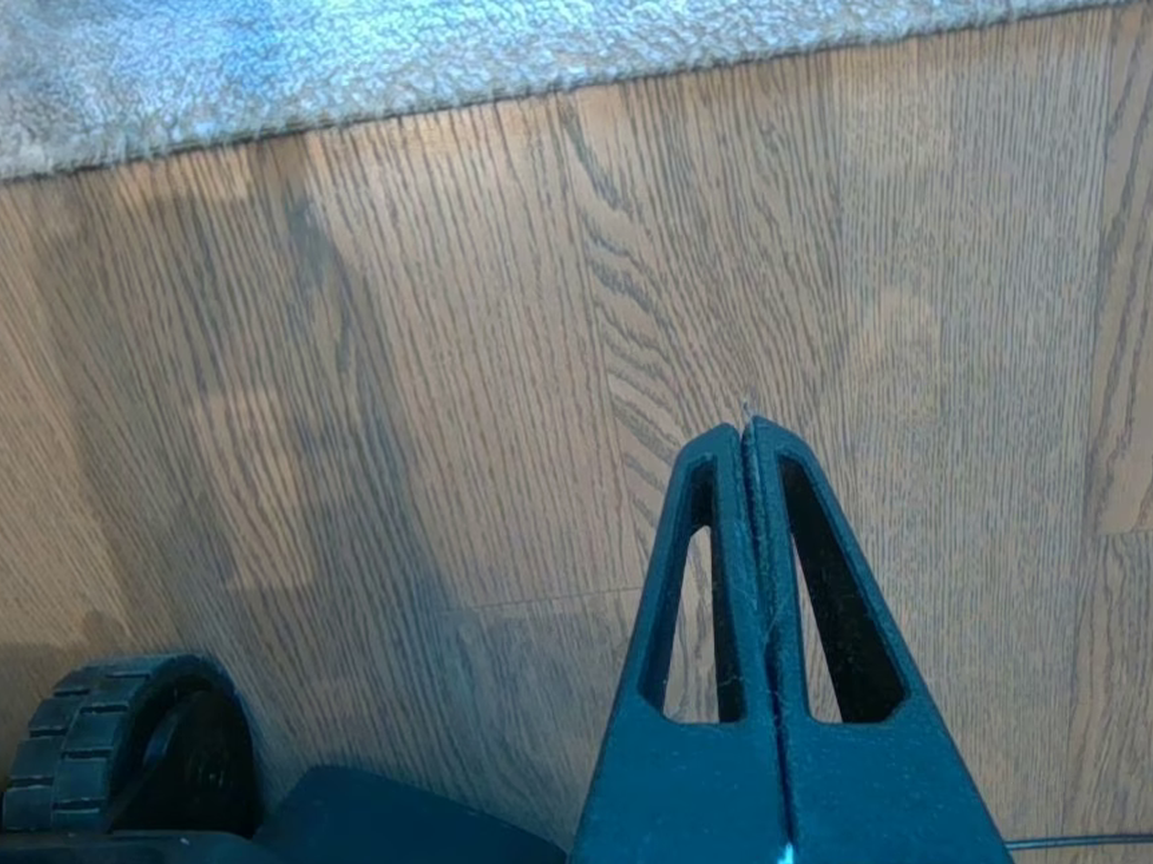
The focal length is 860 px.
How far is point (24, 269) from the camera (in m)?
0.436
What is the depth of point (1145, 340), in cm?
43.5
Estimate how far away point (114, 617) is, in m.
0.524
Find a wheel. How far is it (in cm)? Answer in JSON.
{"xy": [138, 746], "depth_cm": 44.4}
